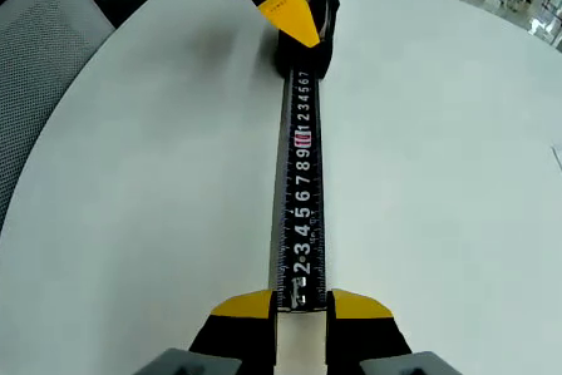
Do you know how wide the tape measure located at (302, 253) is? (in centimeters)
2.3

